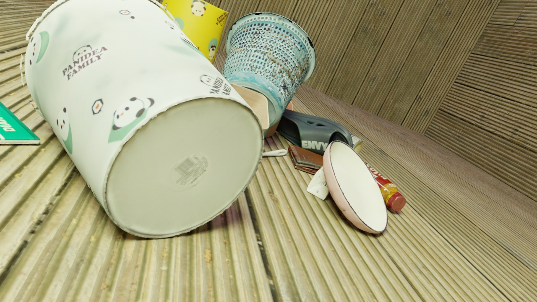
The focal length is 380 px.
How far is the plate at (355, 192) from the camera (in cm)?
73.8
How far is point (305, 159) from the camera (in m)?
0.925
